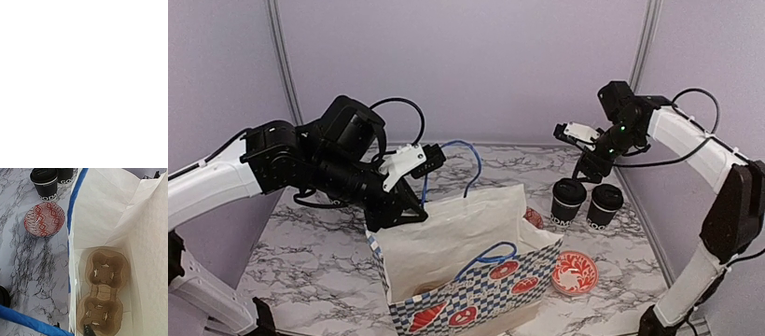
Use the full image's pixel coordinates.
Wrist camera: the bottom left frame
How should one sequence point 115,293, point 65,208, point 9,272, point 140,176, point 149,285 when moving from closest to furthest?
point 149,285 < point 115,293 < point 9,272 < point 65,208 < point 140,176

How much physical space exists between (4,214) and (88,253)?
329 millimetres

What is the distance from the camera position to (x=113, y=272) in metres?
0.365

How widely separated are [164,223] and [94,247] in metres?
0.202

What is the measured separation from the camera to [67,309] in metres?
0.327

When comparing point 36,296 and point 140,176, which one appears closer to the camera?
point 36,296

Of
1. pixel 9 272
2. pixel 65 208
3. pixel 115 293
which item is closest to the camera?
pixel 115 293

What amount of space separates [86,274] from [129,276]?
4.52 inches

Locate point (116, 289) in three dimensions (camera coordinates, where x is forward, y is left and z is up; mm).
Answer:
(317, -78, -88)

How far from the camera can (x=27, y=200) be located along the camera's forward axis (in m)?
0.460

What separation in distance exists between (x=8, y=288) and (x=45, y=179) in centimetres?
33.1

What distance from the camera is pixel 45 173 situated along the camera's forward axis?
1.171 feet

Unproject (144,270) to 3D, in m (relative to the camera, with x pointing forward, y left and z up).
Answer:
(0.277, -0.130, -0.039)

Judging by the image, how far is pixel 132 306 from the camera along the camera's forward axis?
33.2cm

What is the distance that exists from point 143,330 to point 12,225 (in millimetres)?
494

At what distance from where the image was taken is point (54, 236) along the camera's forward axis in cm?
40.5

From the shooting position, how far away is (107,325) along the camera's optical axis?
0.985 feet

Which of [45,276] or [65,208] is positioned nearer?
[45,276]

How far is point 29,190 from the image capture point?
48.3 centimetres

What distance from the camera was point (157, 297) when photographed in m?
0.231

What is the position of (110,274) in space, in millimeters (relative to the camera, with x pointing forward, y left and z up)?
(366, -71, -60)

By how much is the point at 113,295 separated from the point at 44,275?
18.9 cm

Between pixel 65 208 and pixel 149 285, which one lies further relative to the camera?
pixel 65 208
